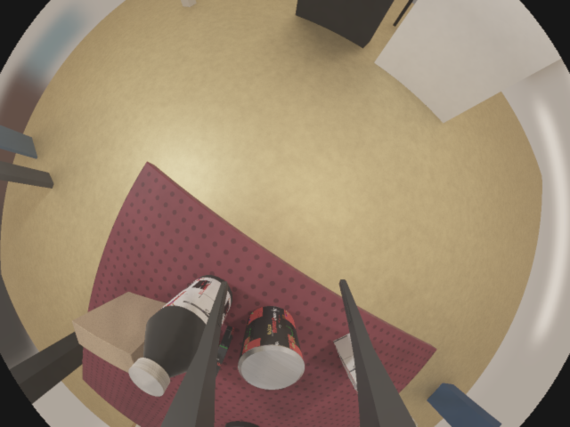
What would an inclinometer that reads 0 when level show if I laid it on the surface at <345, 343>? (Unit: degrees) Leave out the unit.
90
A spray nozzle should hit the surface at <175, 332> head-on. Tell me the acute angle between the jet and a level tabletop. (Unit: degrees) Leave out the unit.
28
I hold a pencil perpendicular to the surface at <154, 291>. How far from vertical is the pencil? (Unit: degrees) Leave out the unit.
0
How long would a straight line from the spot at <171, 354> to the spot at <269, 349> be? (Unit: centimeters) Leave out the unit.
9.8
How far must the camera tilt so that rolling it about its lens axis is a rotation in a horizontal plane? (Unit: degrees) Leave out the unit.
4
